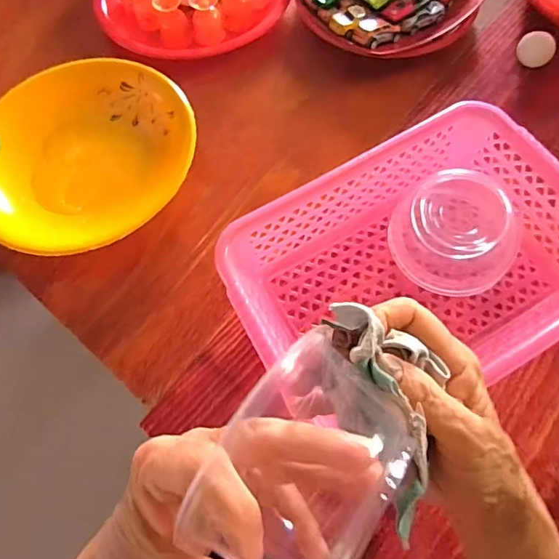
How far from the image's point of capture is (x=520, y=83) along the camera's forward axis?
0.554 metres

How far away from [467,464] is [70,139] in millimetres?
514

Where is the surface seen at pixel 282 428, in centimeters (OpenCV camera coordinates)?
(0.1, 6.0, 21.1)

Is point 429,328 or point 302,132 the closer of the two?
point 429,328

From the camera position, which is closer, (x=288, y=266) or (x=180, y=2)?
(x=288, y=266)

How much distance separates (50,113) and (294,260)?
33.3 cm

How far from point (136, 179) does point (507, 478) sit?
44.0 cm

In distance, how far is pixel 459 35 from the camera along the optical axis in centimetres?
56.4

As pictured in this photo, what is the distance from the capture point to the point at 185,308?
481 mm

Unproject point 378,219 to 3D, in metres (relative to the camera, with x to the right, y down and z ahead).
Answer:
(0.101, -0.063, 0.496)

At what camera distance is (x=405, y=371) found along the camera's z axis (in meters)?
0.245

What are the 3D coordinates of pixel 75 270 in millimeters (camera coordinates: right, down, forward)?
(-203, -11, 492)

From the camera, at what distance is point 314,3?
1.841 feet

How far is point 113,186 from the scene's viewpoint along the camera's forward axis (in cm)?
53.2

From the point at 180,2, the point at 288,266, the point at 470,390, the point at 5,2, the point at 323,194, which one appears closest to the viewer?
the point at 470,390

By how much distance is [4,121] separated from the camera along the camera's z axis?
53.2 cm

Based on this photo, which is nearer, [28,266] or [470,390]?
[470,390]

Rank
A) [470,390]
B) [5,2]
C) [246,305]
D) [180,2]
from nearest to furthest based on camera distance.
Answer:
[470,390] → [246,305] → [180,2] → [5,2]

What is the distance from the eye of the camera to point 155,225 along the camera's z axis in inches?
20.13

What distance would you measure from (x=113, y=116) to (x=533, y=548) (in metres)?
0.549

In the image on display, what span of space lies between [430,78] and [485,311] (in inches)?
11.30

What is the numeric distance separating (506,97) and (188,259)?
15.99 inches

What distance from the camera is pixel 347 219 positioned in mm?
491
